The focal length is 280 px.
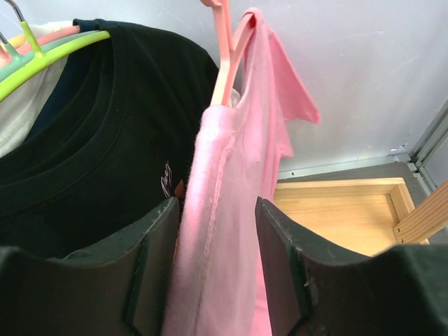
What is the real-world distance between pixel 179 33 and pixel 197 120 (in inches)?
5.64

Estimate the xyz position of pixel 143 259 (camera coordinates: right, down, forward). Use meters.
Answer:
(-0.024, 0.027, 0.085)

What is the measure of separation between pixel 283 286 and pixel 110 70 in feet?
0.733

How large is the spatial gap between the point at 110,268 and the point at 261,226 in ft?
0.266

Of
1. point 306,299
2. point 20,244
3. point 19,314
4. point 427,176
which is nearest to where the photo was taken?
point 19,314

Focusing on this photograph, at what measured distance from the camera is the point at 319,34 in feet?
1.362

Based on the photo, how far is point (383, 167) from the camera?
26.51 inches

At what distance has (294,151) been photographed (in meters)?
0.646

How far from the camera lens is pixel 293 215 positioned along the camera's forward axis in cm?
61.3

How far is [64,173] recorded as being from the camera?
0.197 m

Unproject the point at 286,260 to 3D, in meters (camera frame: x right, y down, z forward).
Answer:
(0.020, 0.027, 0.081)

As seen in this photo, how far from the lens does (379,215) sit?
0.583m

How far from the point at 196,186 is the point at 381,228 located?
1.828 feet

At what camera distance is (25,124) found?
8.49 inches

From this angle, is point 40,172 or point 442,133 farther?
point 442,133

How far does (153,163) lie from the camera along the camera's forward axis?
0.923 ft

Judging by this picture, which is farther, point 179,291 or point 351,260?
point 179,291

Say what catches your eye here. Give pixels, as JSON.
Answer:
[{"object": "pink t-shirt", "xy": [263, 98]}]
